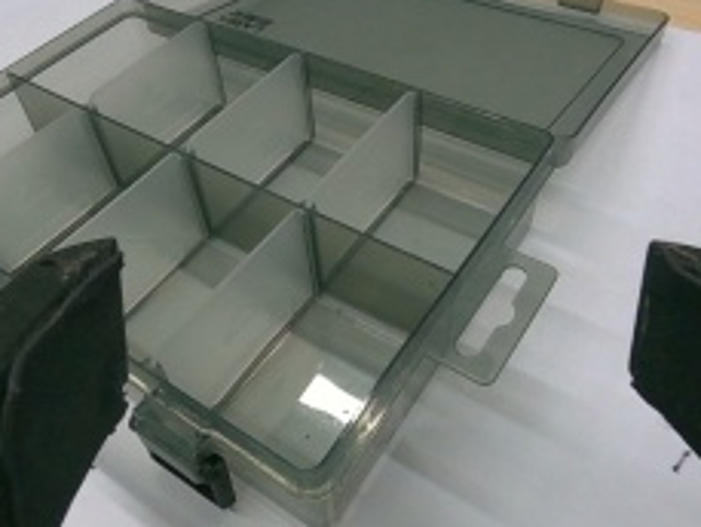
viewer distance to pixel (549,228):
23.5 cm
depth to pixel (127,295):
21.5 cm
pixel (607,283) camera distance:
21.9 cm
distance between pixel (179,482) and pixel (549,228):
14.7 cm
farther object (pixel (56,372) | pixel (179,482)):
pixel (179,482)
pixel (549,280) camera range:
17.7 cm
